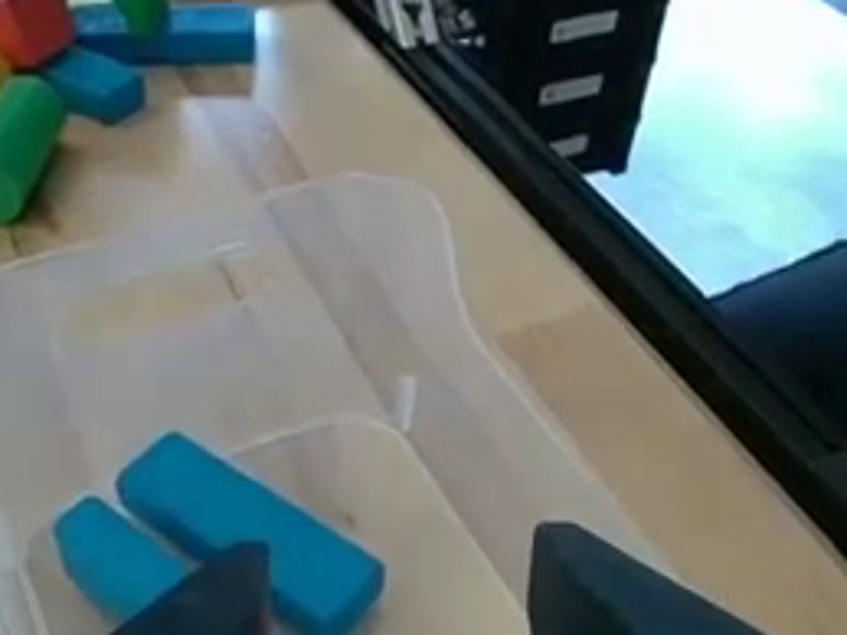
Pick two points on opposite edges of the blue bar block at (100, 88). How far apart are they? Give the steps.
Actual size ≈ 4.8 cm
Edges: (45, 66), (143, 105)
Size in the image = √((143 − 45)² + (105 − 66)²) = 105 px
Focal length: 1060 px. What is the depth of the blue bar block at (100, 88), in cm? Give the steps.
Depth = focal length × actual size ÷ size in the image = 1060 × 4.8 ÷ 105 = 48.5 cm
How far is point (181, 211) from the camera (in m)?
0.411
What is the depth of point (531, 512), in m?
0.305
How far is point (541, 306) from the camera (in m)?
0.367
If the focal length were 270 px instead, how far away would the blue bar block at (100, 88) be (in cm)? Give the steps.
Depth = focal length × actual size ÷ size in the image = 270 × 4.8 ÷ 105 = 12.3 cm
